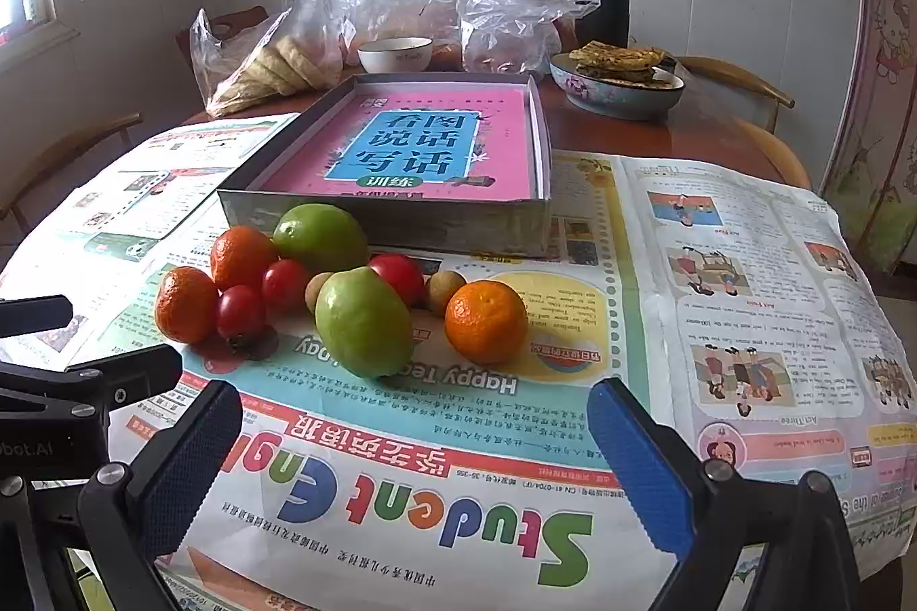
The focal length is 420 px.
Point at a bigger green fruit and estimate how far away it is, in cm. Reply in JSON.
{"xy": [321, 236], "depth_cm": 22.5}
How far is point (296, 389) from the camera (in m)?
0.185
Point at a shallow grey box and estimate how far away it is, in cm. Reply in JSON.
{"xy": [456, 226], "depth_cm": 24.3}
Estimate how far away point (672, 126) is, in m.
0.432
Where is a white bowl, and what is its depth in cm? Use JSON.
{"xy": [385, 55], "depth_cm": 53.6}
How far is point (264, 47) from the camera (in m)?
0.518
